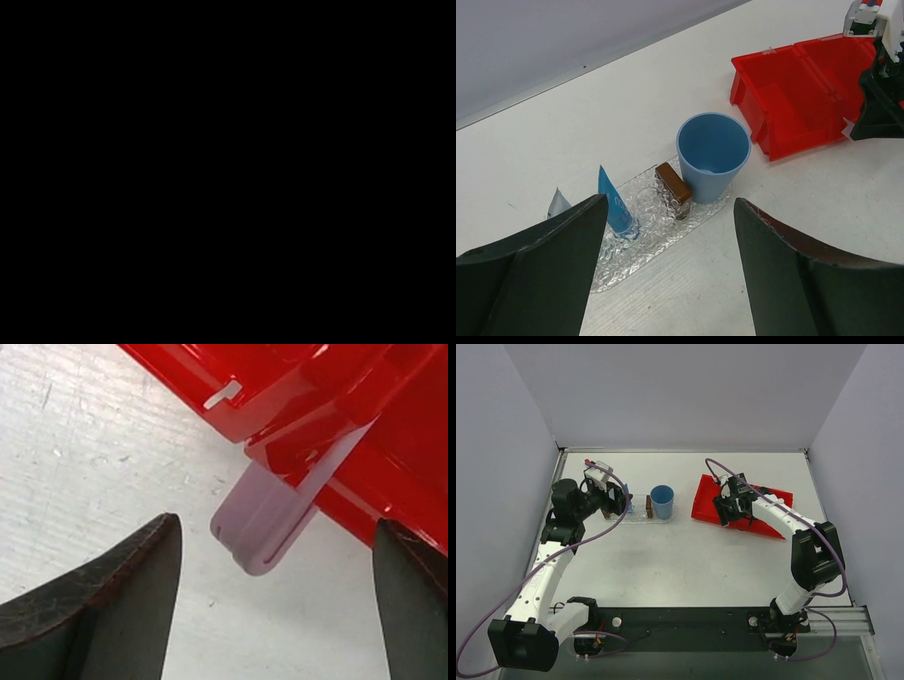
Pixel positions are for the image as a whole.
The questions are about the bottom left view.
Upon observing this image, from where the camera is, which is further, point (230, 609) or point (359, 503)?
point (230, 609)

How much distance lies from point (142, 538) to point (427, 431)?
119 mm

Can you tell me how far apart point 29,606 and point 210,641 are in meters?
0.167

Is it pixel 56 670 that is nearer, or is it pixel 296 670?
pixel 56 670

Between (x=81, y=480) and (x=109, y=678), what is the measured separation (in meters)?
0.140

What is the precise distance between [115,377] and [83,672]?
0.465 feet

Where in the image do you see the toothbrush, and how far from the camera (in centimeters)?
(261, 525), 15.3 centimeters

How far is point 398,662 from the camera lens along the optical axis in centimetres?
11.4

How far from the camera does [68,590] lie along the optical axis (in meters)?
0.096

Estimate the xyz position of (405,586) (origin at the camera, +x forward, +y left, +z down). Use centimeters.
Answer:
(10.6, -3.5, 1.5)

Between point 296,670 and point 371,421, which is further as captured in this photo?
point 296,670

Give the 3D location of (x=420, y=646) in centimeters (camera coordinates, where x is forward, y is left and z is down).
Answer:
(9.5, -3.4, 2.4)

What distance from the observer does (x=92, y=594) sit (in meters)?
0.094

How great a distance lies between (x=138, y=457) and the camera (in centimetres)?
21.4

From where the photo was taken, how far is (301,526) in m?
0.157

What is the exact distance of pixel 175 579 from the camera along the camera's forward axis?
5.68 inches

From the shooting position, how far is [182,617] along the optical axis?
0.803 feet

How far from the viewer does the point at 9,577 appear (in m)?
0.245
